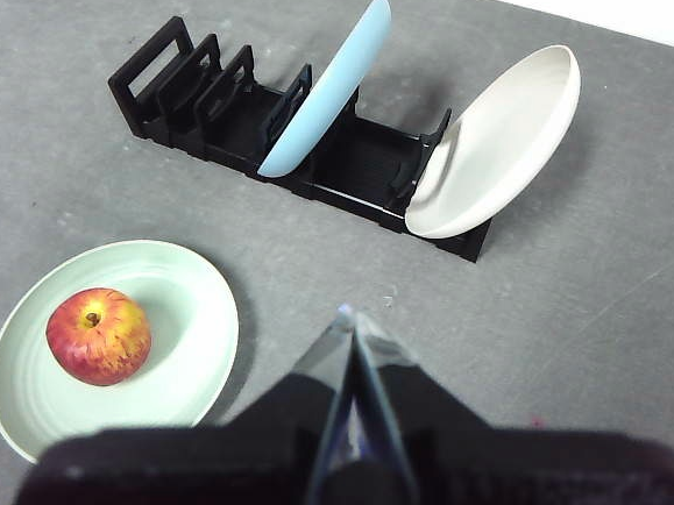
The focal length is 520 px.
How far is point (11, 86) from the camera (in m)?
0.633
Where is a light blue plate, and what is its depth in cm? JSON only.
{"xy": [352, 62], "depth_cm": 40.2}
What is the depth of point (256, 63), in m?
0.660
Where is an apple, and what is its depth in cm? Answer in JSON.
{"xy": [98, 336], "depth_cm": 39.4}
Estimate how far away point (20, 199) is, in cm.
54.4
